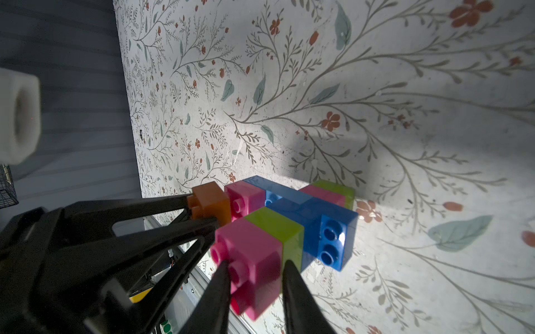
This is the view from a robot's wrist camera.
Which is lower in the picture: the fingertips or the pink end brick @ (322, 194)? The fingertips.
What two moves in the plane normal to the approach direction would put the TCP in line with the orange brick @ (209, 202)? Left 3.5 cm / up 0.9 cm.
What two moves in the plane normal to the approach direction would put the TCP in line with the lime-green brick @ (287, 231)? Right 1.4 cm / up 1.2 cm.
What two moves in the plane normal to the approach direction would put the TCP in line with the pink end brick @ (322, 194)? Right 4.8 cm / up 0.2 cm.
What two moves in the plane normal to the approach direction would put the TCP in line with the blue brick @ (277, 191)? Right 1.3 cm / up 0.4 cm.
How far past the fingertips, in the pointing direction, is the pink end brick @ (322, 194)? 6.0 cm.
